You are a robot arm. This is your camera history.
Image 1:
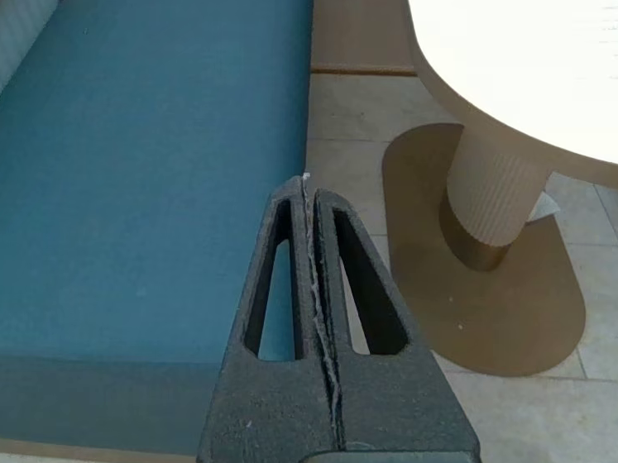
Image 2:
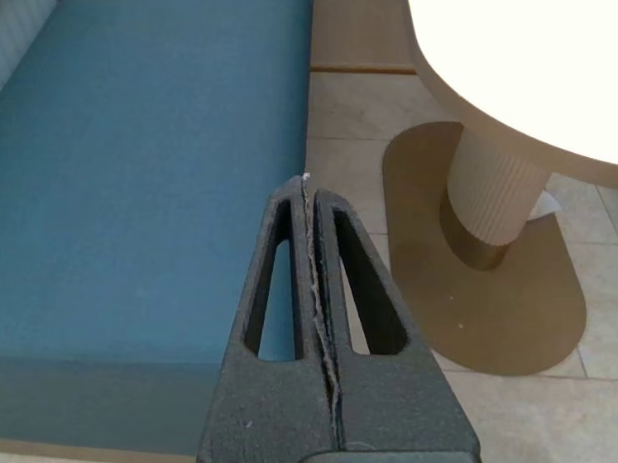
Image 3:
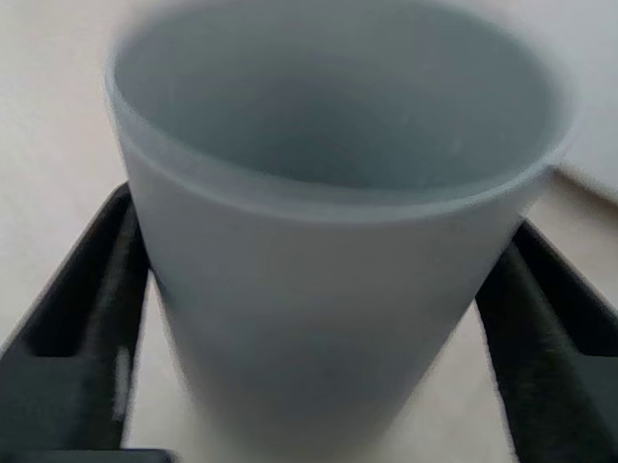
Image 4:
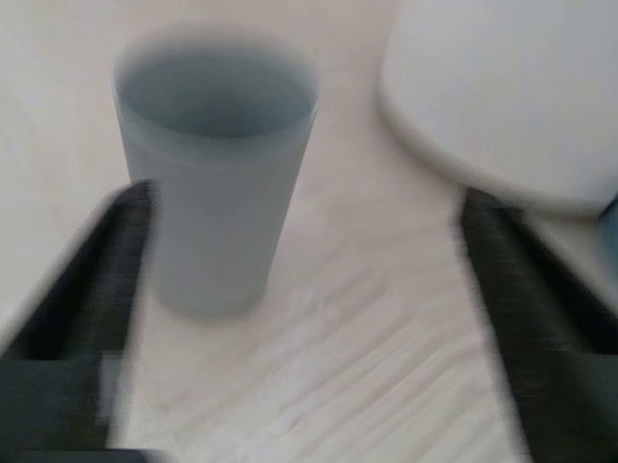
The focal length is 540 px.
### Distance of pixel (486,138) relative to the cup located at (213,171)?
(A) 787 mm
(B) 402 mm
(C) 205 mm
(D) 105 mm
(C)

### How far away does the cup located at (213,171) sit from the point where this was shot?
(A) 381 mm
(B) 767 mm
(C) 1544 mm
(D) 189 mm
(D)

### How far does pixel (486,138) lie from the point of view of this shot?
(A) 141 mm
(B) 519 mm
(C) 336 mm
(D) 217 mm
(C)

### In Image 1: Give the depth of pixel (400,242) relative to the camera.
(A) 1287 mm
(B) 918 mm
(A)

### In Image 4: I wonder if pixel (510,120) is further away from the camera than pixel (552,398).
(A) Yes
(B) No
(A)

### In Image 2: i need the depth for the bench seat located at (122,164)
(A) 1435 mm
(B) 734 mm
(B)

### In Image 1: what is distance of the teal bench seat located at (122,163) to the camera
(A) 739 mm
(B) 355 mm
(A)

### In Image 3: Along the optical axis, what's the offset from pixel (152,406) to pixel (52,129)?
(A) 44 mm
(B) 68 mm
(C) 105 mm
(C)

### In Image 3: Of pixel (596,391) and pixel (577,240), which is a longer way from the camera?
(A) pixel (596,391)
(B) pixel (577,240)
(B)

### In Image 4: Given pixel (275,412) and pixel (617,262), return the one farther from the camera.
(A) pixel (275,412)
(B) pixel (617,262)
(B)

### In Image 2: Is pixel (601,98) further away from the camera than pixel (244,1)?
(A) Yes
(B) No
(B)

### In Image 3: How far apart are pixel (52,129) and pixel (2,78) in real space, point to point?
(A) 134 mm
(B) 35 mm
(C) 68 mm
(C)

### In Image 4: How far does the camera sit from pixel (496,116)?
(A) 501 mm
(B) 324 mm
(B)

